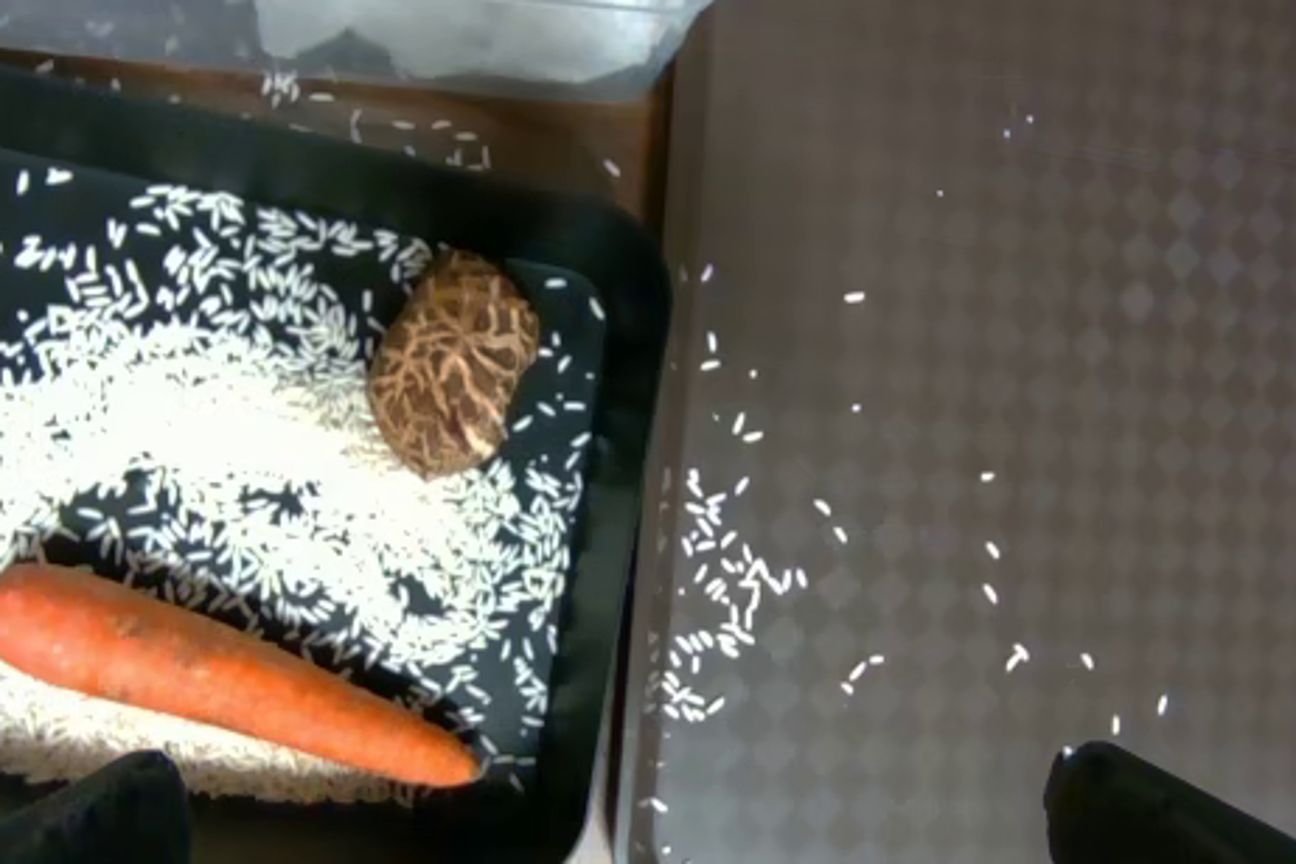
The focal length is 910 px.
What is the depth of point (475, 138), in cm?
28.0
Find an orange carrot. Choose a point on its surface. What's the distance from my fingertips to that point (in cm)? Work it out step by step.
Where the fingertips would meet: at (611, 795), depth: about 9.5 cm
Orange carrot: at (68, 626), depth: about 22.8 cm
Ahead = object depth - fingertip depth = 22.8 - 9.5 = 13.3 cm
Right of the fingertips: about -13.8 cm
Down from the fingertips: about 0.5 cm
Total distance = sqrt(ahead^2 + right^2 + down^2) = sqrt(13.3^2 + (-13.8)^2 + 0.5^2) = 19.2 cm
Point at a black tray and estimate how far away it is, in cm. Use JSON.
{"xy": [475, 845], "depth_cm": 26.2}
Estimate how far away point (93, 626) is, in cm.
22.9
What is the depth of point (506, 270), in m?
0.28
